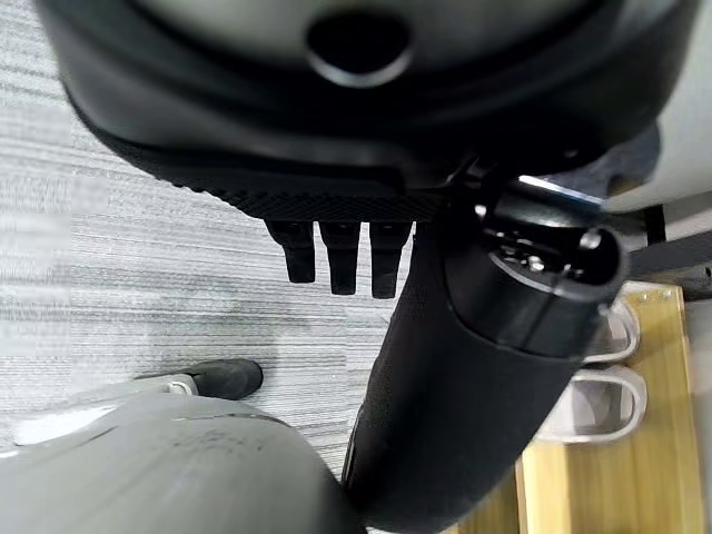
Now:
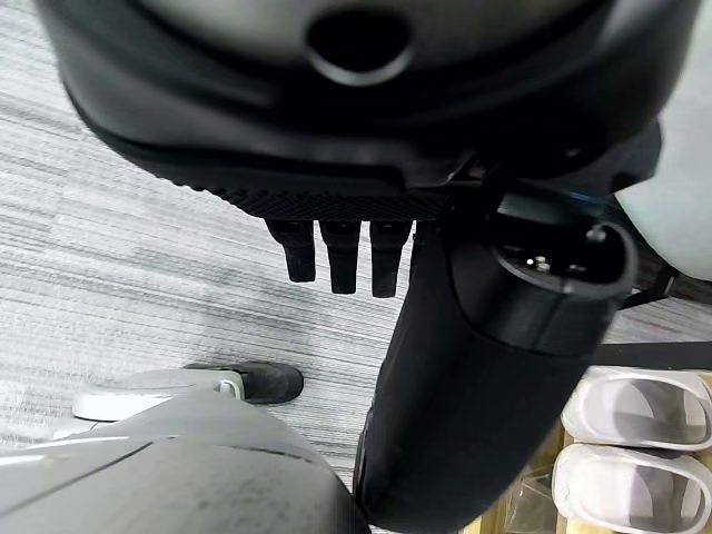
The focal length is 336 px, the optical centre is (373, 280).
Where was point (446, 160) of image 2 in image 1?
on the gripper
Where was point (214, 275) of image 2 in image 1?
[145, 281]
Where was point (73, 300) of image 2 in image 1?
out of view
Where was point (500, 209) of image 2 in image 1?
on the gripper
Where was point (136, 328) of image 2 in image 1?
[68, 351]
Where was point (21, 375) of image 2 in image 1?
out of view
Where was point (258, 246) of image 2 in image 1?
[189, 243]
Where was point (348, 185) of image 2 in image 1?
on the gripper
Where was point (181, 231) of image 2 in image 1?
[100, 240]
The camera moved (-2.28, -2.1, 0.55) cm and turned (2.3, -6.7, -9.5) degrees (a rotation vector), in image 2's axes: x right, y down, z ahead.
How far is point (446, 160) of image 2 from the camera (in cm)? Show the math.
Match in image 1: it moves with the camera, so can't triangulate
Depth by eye ≈ 5.7 cm
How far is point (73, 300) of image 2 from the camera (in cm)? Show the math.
Match in image 1: out of view, so can't triangulate
Depth by eye ≈ 48.6 cm
